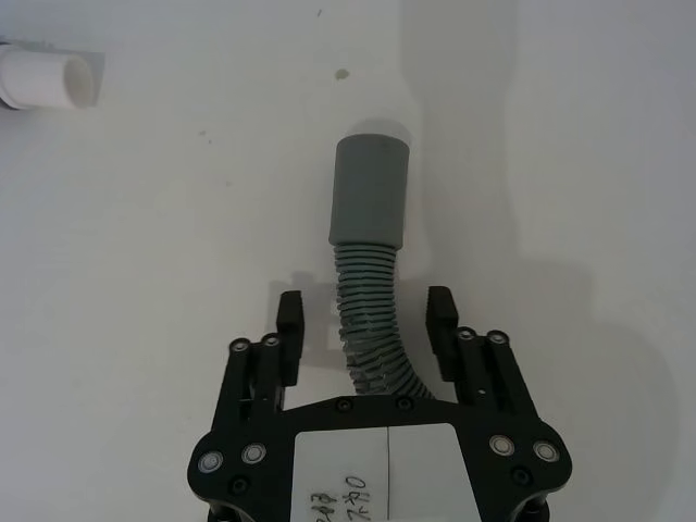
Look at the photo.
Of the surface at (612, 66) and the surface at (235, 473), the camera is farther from the surface at (612, 66).
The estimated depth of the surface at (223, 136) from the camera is 17.0 cm.
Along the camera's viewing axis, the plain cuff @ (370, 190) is 13.9 cm out.
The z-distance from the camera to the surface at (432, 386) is 16.7 cm.
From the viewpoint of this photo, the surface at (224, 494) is 9.4 cm away.
